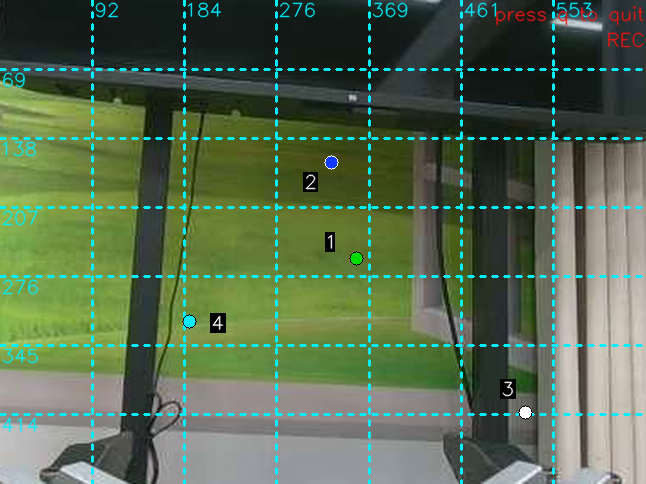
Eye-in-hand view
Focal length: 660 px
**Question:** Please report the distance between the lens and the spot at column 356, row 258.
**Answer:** 112.5 cm.

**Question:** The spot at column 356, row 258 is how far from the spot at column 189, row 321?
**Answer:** 29.8 cm.

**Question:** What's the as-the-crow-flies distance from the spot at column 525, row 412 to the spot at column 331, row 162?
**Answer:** 53.0 cm.

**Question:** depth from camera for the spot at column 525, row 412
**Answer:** 111.4 cm.

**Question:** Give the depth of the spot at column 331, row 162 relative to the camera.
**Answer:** 115.5 cm.

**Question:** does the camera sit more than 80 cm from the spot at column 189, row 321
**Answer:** Yes.

